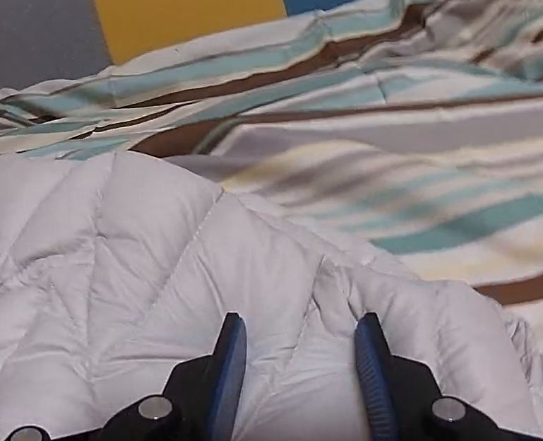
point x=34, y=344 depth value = 12cm
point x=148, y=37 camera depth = 84cm
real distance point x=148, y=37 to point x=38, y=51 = 26cm
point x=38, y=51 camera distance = 82cm
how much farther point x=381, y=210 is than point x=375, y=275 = 15cm
